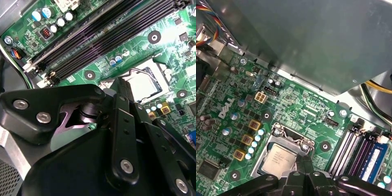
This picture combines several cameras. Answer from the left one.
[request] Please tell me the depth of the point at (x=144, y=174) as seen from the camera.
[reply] Roughly 7.1 centimetres.
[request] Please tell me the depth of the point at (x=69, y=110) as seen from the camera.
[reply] Roughly 9.9 centimetres.
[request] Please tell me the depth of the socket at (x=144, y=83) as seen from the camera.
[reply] Roughly 17.1 centimetres.
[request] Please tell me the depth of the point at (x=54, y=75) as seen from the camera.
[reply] Roughly 17.5 centimetres.
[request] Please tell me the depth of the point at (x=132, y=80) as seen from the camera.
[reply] Roughly 17.0 centimetres.
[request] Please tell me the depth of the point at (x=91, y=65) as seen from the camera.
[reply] Roughly 17.2 centimetres.
